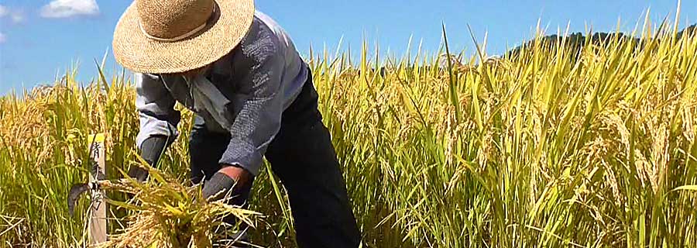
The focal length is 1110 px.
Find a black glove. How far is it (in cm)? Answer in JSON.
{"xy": [226, 190], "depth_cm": 321.2}
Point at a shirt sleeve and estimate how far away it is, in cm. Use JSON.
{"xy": [256, 109], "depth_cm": 339.0}
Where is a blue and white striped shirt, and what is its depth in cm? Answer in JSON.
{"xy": [231, 94], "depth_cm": 358.4}
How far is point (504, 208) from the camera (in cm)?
336.9
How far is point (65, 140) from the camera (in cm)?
424.3
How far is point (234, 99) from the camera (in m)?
3.560
